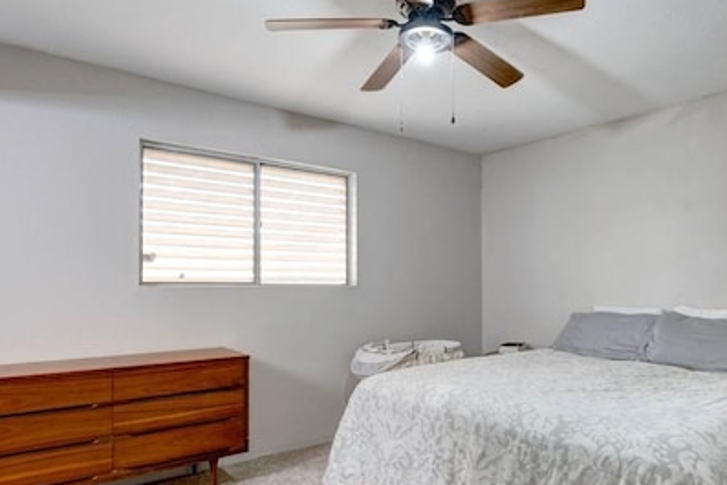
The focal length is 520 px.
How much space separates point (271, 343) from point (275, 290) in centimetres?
36

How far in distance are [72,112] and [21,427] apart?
1.65 m

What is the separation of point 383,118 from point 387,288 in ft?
4.27

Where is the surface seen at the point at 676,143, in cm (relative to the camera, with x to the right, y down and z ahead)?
(213, -67, 331)

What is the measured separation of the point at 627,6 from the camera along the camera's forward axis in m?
2.19

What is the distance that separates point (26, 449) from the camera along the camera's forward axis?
8.10ft

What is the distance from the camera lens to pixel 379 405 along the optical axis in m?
2.56

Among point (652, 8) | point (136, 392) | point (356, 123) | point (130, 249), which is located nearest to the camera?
point (652, 8)

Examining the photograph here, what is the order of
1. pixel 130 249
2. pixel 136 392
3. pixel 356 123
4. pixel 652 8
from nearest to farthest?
pixel 652 8
pixel 136 392
pixel 130 249
pixel 356 123

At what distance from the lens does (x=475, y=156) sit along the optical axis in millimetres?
4787

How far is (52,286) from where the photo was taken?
301 centimetres

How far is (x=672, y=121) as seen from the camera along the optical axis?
334 cm

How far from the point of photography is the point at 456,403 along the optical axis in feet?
7.15

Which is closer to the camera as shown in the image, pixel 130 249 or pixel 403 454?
pixel 403 454

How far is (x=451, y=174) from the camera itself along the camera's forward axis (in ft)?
15.1

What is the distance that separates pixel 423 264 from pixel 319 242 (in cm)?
92

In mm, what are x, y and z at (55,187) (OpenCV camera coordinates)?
(-1603, -276, 3061)

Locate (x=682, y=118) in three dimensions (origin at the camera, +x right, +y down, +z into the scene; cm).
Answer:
(214, -84, 329)

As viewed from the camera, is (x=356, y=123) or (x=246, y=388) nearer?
(x=246, y=388)

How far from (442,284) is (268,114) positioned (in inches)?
76.6

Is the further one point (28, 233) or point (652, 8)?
point (28, 233)

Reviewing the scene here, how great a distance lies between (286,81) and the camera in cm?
325

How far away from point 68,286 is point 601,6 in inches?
119
